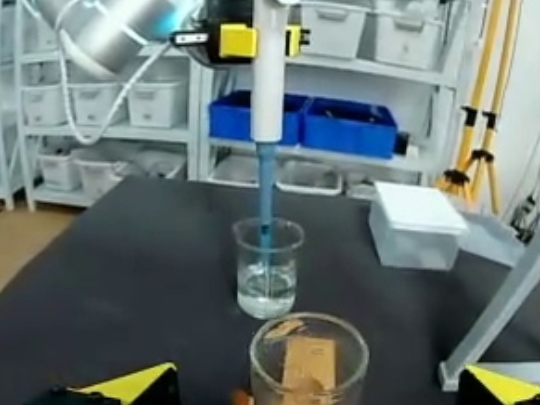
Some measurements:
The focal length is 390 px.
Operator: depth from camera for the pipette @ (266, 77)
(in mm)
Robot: I'd estimate 289 mm.
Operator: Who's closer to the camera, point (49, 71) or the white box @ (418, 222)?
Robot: Pretty sure it's the white box @ (418, 222).
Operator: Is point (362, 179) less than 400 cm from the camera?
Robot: Yes
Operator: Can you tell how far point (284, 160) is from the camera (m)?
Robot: Its depth is about 2.183 m.
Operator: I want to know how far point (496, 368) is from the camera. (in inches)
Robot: I'd estimate 11.4 in.
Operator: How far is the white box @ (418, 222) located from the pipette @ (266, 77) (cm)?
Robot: My estimate is 27.0 cm.
